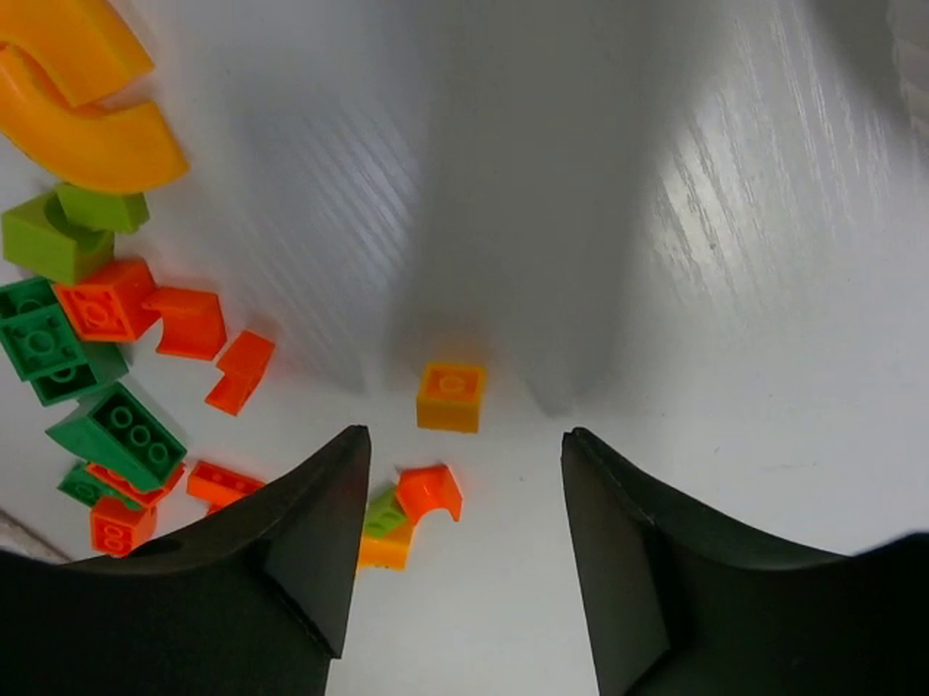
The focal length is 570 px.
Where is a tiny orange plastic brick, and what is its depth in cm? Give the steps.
Location: (450, 398)
Edge pixels: (447, 429), (454, 364)
Size in pixels = √((454 − 447)² + (429 − 364)²) = 65 px
True size ≈ 1.7 cm
Depth = focal length × true size ÷ size in pixels = 570 × 1.7 ÷ 65 = 14.9 cm
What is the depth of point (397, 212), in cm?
12.8
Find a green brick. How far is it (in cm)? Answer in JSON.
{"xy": [89, 209], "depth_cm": 13.0}
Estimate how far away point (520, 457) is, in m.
0.169
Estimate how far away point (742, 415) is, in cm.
15.1
